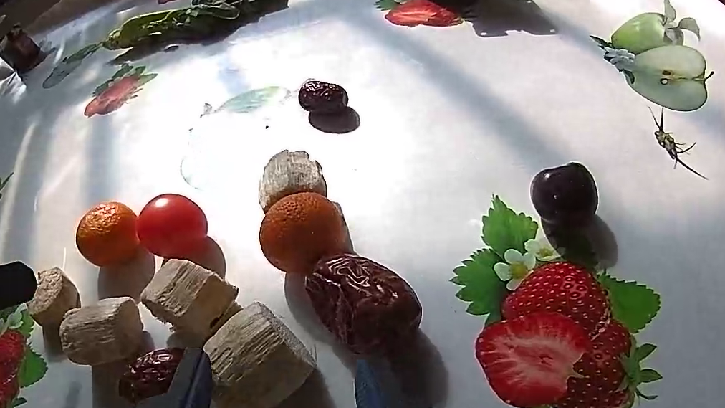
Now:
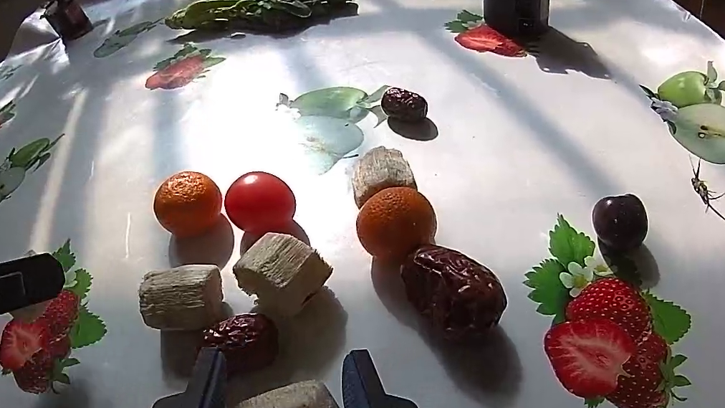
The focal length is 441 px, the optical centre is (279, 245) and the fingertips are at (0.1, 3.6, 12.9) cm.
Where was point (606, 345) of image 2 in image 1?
[552, 343]
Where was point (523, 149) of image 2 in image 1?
[455, 125]
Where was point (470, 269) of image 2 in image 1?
[372, 277]
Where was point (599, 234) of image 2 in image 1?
[541, 213]
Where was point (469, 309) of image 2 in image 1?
[372, 323]
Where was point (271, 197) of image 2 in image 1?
[180, 219]
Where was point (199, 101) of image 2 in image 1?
[131, 122]
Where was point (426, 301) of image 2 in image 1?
[331, 316]
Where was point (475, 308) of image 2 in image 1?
[377, 321]
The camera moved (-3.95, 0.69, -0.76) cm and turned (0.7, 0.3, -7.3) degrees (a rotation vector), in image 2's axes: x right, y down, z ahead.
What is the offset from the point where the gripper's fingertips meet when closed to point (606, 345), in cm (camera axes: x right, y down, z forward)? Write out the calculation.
In image 1: (552, 343)
Lens distortion: too large to triangulate
Depth ≈ 13.1 cm
Right of the camera ≈ 12.5 cm
Down from the camera ≈ 3.8 cm
Offset = (right, down, depth) − fingertips = (12.5, 3.8, 13.1) − (0.1, 3.6, 12.9) = (12.4, 0.2, 0.2) cm
If I closed now, would that point be between the fingertips? no
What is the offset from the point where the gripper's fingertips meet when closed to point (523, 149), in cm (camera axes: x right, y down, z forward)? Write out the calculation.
In image 1: (455, 125)
Lens distortion: too large to triangulate
Depth ≈ 20.5 cm
Right of the camera ≈ 13.0 cm
Down from the camera ≈ -5.1 cm
Offset = (right, down, depth) − fingertips = (13.0, -5.1, 20.5) − (0.1, 3.6, 12.9) = (12.9, -8.7, 7.6) cm
If I closed now, would that point be between the fingertips? no
